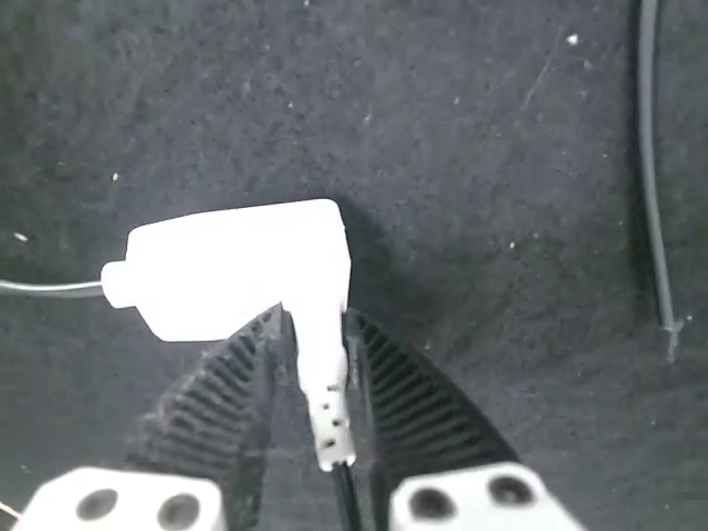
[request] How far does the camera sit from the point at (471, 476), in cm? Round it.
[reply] 8 cm
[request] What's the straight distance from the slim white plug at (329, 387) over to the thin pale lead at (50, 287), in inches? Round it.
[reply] 3 in
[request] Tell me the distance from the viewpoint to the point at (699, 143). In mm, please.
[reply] 109 mm
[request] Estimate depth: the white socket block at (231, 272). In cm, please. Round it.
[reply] 12 cm
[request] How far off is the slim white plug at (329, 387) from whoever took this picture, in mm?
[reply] 119 mm
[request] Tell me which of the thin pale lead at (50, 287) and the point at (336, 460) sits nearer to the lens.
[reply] the point at (336, 460)
